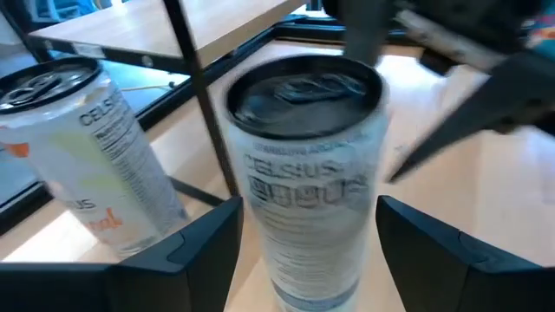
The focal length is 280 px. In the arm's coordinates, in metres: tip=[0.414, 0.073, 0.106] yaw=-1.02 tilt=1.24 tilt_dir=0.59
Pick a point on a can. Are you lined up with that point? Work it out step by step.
Can: pixel (305, 165)
Where the gripper would land, going straight down: (306, 207)
Gap right in the image ≈ 0.000 m
Gap up in the image ≈ -0.011 m, ignoring height (the point only appears above the landing spot because of the viewpoint)
Image right, in the arm's axes = (cos(yaw), sin(yaw)) = (cos(-1.02), sin(-1.02)) = (0.523, -0.852)
Image up, in the arm's axes = (-sin(yaw), cos(yaw)) = (0.852, 0.523)
Move = gap right × image right + gap up × image up = 0.000 × (0.523, -0.852) + (-0.011) × (0.852, 0.523) = (-0.009, -0.006) m
Target = tip + move = (0.414, 0.073) + (-0.009, -0.006) = (0.405, 0.067) m
Distance to move = √((-0.009)² + (-0.006)²) = 0.011 m
Lined up (within 0.02 m)? 0.011 < 0.02, so yes
